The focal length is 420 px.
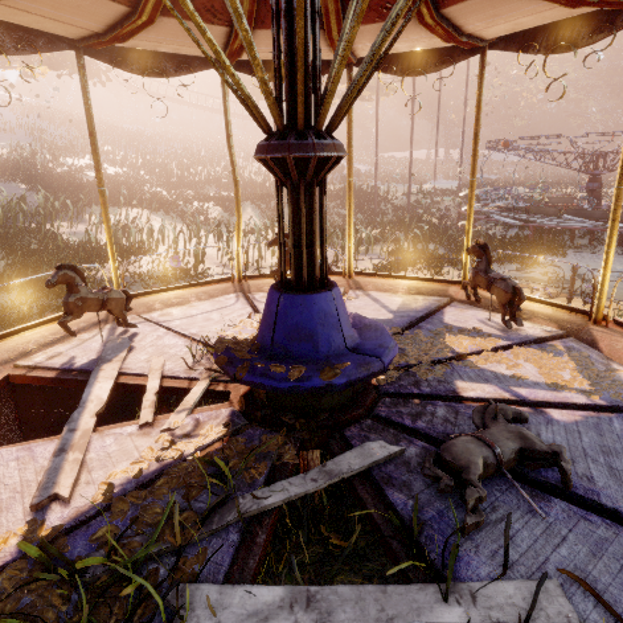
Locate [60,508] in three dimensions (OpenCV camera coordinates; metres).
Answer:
(-1.57, 1.22, 2.74)

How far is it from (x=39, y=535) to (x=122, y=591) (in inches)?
33.0

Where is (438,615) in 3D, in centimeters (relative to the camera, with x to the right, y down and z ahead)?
(59, 139, 200)

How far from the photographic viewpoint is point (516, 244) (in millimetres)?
16834

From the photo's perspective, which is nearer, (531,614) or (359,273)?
(531,614)

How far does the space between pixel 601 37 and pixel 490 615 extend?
224 inches

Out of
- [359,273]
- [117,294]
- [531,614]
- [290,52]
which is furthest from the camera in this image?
[359,273]

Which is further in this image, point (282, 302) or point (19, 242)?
point (19, 242)

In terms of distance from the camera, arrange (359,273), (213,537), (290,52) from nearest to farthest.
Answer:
(213,537), (290,52), (359,273)

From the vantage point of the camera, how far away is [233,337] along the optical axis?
386 centimetres

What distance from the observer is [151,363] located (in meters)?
4.55

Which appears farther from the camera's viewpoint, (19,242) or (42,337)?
(19,242)

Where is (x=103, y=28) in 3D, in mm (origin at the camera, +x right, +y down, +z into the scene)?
(-2211, -3027, 4412)

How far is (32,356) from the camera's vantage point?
4860mm

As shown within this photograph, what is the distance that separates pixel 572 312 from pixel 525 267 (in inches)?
332

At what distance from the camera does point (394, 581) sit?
2.91 m

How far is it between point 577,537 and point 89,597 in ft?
8.55

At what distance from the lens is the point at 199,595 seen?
2131mm

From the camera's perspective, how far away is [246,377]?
10.7 ft

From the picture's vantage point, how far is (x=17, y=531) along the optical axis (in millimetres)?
2562

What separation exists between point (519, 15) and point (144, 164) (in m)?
32.9

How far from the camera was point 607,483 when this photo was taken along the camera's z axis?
9.08 ft

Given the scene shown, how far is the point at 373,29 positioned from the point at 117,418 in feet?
19.9
